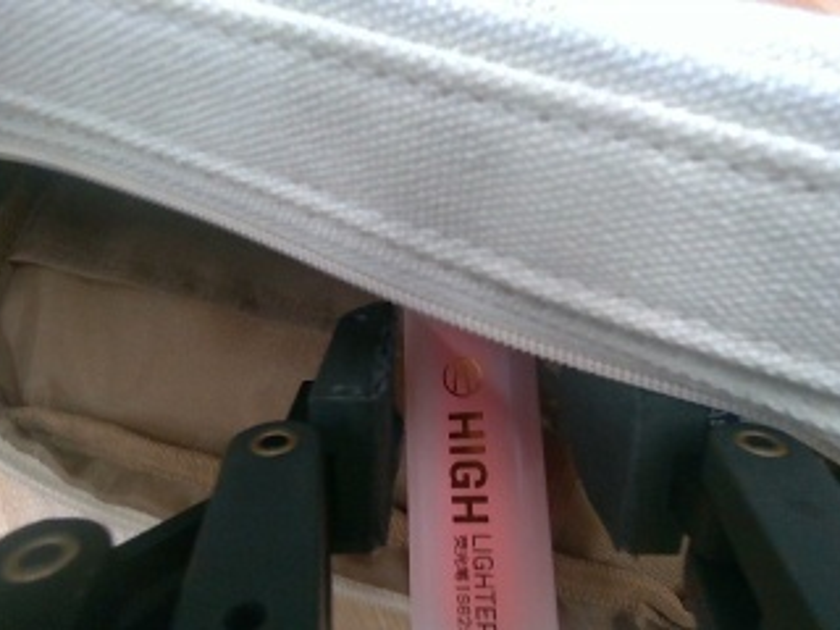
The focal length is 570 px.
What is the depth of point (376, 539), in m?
0.074
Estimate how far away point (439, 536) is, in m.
0.081
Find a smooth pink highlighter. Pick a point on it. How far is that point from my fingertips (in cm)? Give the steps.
Where the fingertips would meet: pixel (474, 347), depth ≈ 11.2 cm
Smooth pink highlighter: pixel (481, 565), depth ≈ 8.0 cm
Forward = object depth - fingertip depth = 8.0 - 11.2 = -3.2 cm
Right of the fingertips ≈ -0.2 cm
Down from the fingertips ≈ 2.9 cm
Total distance = sqrt(forward^2 + right^2 + down^2) = sqrt((-3.2)^2 + (-0.2)^2 + 2.9^2) = 4.3 cm
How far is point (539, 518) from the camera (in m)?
0.082
